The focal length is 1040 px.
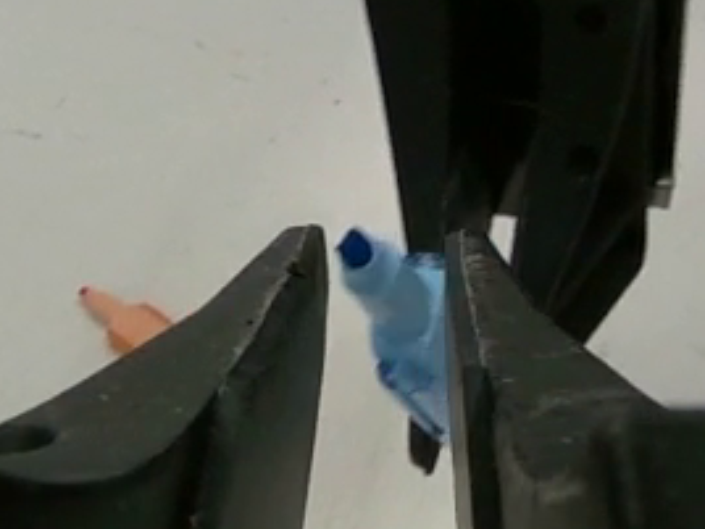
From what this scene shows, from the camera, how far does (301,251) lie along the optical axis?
0.133 m

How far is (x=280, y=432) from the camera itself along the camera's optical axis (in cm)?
10.9

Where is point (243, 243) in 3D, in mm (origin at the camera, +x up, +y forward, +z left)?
(13, 577, 59)

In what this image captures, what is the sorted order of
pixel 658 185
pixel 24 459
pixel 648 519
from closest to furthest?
pixel 648 519 → pixel 24 459 → pixel 658 185

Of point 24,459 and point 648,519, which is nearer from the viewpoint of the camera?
point 648,519

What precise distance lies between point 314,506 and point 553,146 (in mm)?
295

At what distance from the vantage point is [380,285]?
18.2cm

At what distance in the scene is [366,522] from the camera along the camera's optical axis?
18.66 inches

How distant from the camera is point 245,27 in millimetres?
697

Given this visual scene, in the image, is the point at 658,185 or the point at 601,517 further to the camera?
the point at 658,185

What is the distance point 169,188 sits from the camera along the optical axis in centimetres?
60.6

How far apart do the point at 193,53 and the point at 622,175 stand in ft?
1.598

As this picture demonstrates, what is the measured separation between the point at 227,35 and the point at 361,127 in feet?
0.427

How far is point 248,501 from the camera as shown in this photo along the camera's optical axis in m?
0.091

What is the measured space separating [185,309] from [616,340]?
22.3cm

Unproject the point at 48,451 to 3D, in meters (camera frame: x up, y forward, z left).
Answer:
(-0.012, 0.073, 0.020)

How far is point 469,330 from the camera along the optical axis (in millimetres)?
104

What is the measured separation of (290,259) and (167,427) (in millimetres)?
51

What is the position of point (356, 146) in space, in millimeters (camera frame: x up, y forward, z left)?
(72, 622, -3)

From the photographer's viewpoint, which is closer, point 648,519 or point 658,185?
point 648,519

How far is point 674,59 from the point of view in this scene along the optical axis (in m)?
0.239

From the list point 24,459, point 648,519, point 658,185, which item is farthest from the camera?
point 658,185
